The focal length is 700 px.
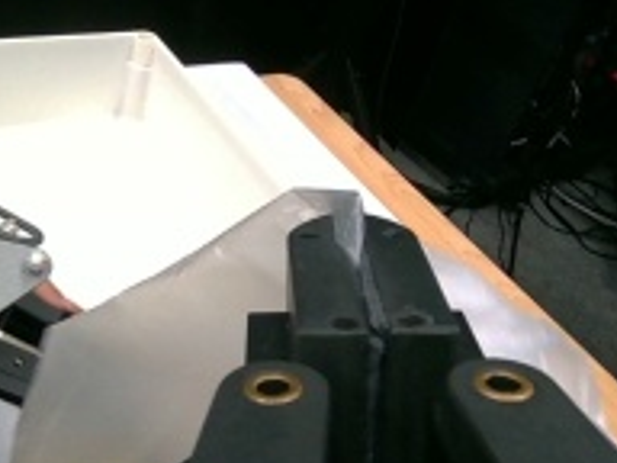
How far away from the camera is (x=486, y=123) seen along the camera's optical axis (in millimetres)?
1858

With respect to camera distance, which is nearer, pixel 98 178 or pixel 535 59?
pixel 98 178

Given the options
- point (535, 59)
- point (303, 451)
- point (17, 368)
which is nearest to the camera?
point (303, 451)

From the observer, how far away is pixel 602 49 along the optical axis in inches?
80.25

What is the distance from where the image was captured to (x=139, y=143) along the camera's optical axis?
60.5 cm

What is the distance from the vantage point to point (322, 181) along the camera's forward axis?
0.638 metres

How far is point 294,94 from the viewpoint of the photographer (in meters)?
0.767

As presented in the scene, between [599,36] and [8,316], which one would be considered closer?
[8,316]

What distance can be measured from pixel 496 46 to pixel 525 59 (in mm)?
82

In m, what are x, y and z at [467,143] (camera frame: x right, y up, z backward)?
(0.432, 0.241, -1.917)

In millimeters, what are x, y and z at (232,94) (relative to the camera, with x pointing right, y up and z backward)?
(-77, 139, -707)

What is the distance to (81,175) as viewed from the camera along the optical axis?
1.815 ft

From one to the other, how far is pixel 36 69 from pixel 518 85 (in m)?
1.440

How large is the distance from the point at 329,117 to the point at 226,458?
706 millimetres

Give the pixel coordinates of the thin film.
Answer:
[139, 371]

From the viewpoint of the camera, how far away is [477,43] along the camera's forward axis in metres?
1.790

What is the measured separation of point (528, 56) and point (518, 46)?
34 millimetres

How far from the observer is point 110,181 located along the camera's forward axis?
1.824 ft
